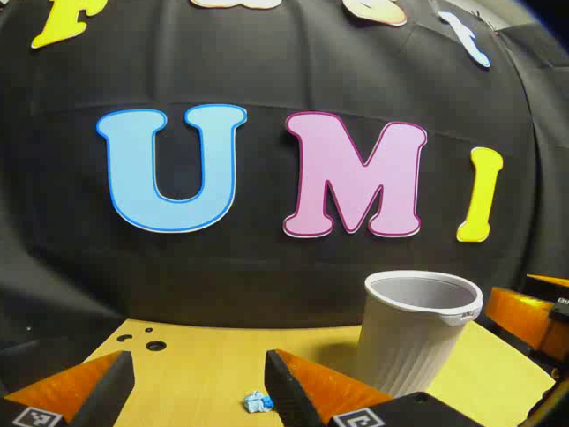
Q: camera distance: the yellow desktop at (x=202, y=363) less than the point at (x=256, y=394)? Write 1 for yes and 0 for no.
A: 0
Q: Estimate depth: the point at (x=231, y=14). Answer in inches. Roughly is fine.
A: Approx. 20 inches.
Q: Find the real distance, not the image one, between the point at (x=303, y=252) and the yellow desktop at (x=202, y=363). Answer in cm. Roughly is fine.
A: Approx. 37 centimetres.
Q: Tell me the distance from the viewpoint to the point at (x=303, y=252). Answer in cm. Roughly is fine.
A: Approx. 66 centimetres.
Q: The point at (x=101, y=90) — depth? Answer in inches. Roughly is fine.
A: Approx. 19 inches.
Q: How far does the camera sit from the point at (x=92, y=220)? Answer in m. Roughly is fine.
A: Approx. 0.54 metres.
